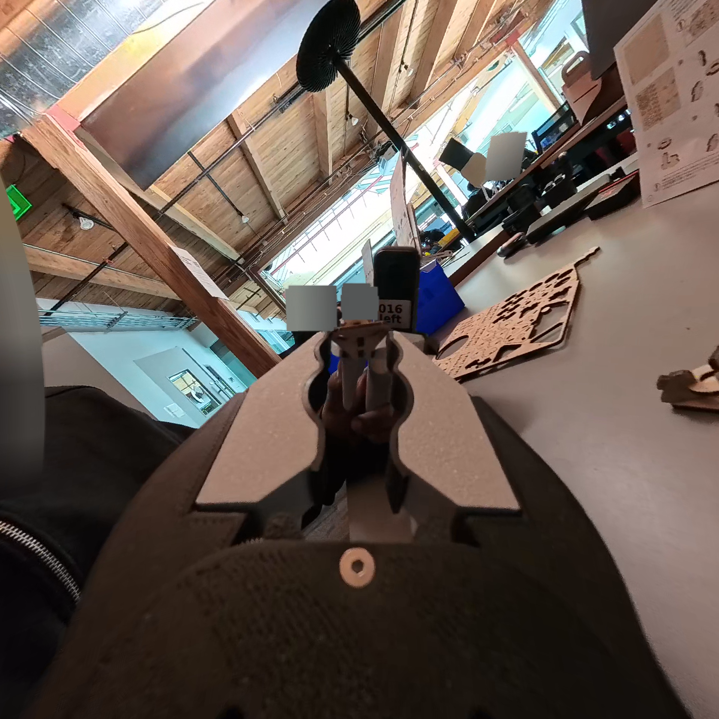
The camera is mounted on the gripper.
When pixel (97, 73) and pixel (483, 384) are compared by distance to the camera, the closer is pixel (483, 384).
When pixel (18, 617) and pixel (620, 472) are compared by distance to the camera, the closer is pixel (620, 472).
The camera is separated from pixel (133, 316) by 440 cm.
